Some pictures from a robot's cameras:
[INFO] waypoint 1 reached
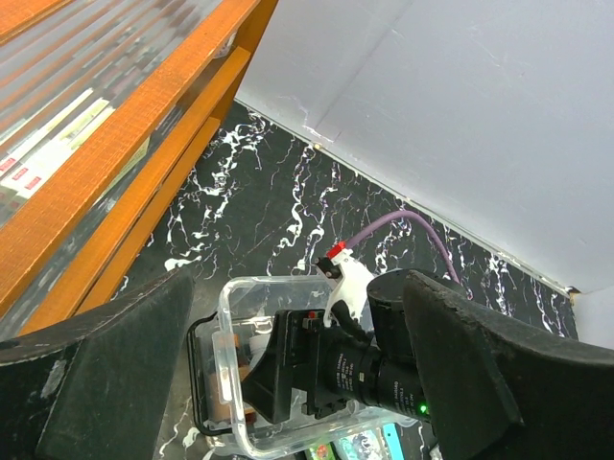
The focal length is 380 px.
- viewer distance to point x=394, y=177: 0.768 m
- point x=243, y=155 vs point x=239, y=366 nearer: point x=239, y=366
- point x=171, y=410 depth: 0.402 m
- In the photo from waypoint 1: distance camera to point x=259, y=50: 0.630 m
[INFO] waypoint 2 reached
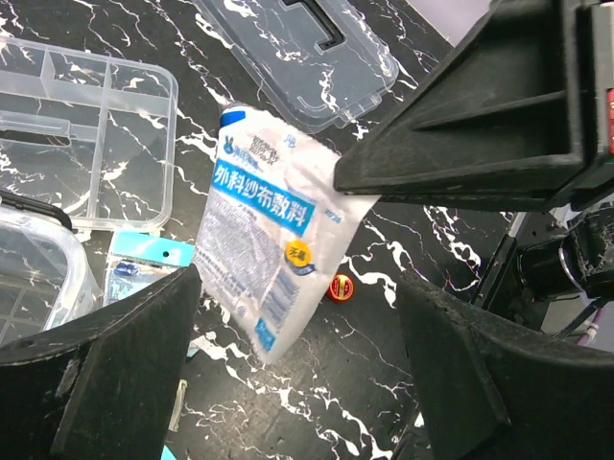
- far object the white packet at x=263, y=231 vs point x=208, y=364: point x=208, y=364
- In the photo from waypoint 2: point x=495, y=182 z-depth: 0.125 m
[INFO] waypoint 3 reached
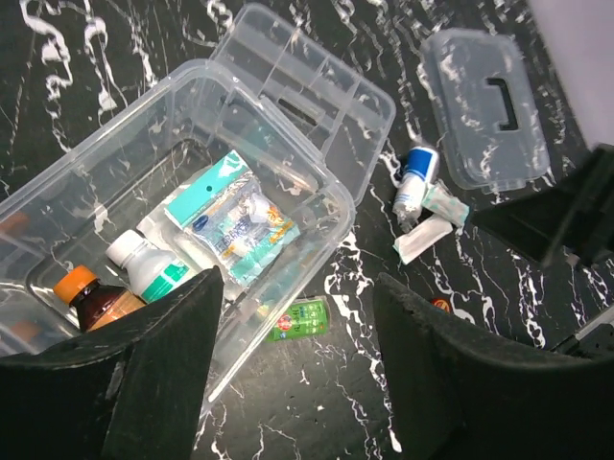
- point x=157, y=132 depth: 0.297 m
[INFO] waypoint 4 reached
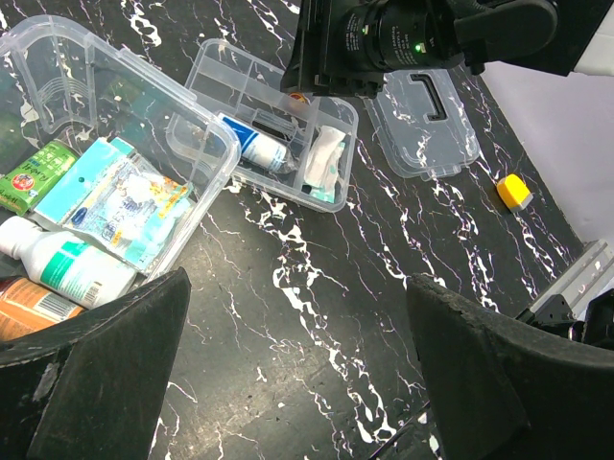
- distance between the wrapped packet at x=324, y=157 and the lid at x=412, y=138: 0.173 m
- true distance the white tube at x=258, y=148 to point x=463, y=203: 0.324 m
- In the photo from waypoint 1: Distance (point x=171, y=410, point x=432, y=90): 0.599 m
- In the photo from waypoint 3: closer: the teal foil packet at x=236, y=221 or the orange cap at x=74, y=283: the orange cap
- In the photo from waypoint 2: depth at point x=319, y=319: 0.337 m
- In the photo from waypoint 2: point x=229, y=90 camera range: 0.381 m
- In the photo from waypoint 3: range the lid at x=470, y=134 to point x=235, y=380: 0.435 m
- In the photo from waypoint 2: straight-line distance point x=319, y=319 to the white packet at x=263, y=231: 0.197 m
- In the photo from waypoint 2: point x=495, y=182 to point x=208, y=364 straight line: 0.247 m
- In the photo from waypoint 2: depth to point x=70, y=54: 0.319 m
